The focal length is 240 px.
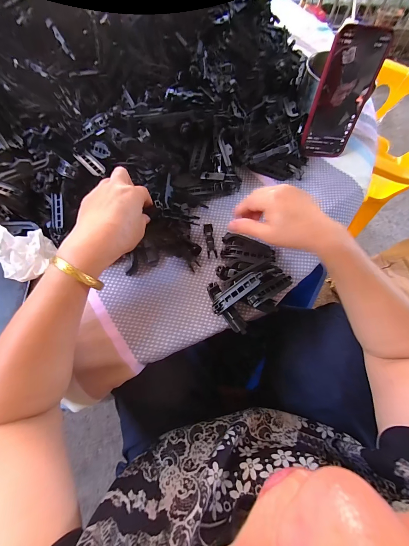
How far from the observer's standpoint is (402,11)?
4.263ft

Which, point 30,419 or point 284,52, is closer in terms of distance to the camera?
point 30,419

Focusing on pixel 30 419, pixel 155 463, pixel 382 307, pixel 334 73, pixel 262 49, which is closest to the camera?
pixel 30 419

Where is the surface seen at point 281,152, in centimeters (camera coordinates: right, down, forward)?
(12.2, -18.9, 37.5)

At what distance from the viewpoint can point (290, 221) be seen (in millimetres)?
274

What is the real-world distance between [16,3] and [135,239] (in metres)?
0.388

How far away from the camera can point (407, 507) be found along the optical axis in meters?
0.190

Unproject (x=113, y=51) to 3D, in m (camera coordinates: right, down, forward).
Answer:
(-0.138, -0.336, 0.363)

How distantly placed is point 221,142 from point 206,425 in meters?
0.422

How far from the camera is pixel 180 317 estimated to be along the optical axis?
313 mm

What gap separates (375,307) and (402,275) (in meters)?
0.788

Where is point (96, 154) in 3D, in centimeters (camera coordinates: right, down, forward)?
(-15.4, -16.9, 34.1)

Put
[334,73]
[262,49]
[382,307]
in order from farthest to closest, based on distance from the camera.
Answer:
[262,49] → [334,73] → [382,307]

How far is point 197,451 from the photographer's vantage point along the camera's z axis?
29.7cm

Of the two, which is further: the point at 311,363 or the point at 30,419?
the point at 311,363

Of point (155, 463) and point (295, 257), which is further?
point (295, 257)

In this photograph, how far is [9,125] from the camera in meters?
0.350

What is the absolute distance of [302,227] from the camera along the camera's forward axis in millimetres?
271

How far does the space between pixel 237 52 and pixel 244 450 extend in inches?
23.70

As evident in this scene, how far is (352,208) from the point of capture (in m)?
0.390

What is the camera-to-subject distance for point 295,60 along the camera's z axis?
41.8 centimetres

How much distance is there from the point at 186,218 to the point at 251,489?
33.0 cm

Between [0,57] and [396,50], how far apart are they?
2.033 metres
